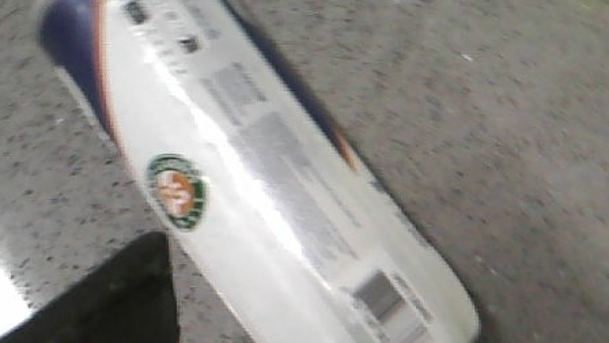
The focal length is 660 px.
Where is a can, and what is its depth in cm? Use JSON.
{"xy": [354, 308], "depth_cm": 22.4}
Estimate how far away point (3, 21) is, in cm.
29.9
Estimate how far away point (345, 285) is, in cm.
22.6
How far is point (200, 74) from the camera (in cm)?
24.0
